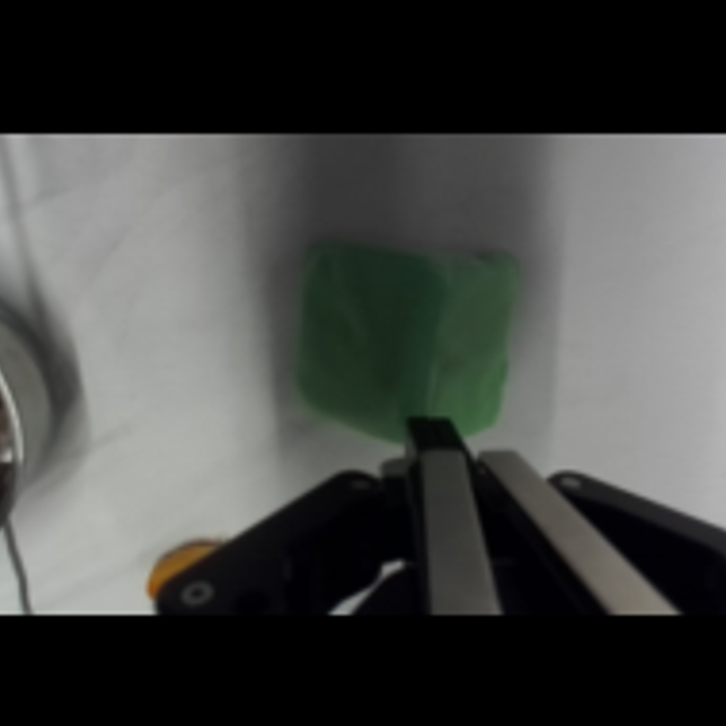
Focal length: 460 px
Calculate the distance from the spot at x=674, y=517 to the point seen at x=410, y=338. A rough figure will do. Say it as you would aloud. Ten centimetres.
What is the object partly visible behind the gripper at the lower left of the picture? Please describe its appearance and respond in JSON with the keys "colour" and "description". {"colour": "orange", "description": "a small item with a curved edge, partly hidden by the gripper"}
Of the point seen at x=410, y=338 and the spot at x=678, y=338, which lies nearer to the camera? The point seen at x=410, y=338.
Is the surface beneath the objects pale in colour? Yes, it is.
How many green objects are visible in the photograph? One green object
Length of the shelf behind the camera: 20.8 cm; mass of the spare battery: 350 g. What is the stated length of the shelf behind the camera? 20.8 cm
